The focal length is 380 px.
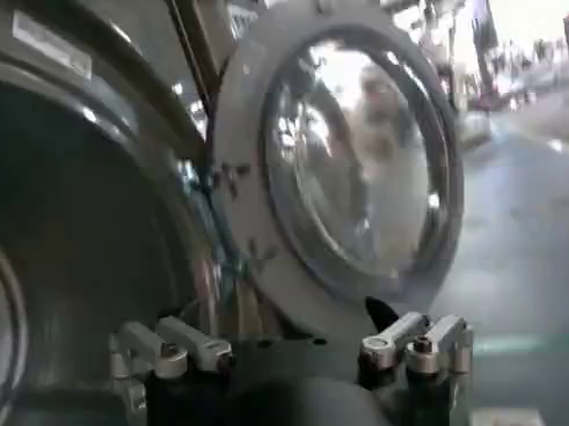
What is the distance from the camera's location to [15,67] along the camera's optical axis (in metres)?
0.30

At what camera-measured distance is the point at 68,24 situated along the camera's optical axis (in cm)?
33.5

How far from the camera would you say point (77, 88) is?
1.135 ft

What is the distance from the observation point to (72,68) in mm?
340

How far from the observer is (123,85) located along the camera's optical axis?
392 mm

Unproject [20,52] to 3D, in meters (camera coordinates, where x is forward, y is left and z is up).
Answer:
(0.301, 0.214, 0.130)

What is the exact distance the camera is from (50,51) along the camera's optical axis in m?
0.32

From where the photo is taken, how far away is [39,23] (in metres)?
0.31

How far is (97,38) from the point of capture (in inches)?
14.17

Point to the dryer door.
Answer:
[357,162]
